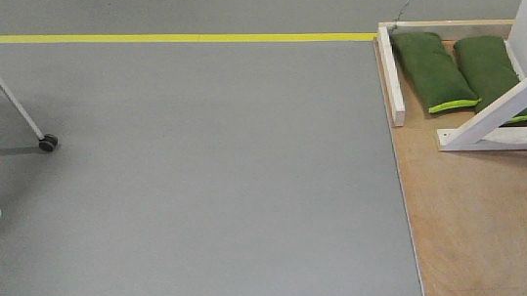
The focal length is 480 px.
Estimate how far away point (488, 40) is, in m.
2.007
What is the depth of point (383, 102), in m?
1.851
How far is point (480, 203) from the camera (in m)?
1.557
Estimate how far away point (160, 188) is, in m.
1.612
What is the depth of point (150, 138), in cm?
176.3
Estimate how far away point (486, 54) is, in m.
1.907
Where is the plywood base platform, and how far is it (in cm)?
(483, 225), 149.2 cm
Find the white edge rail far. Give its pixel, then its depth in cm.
(500, 27), 205.1 cm
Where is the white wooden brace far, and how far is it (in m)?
(489, 136), 1.666 m
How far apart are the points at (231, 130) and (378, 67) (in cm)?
66.4
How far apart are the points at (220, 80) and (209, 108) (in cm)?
17.2
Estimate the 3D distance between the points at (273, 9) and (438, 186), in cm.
119.1
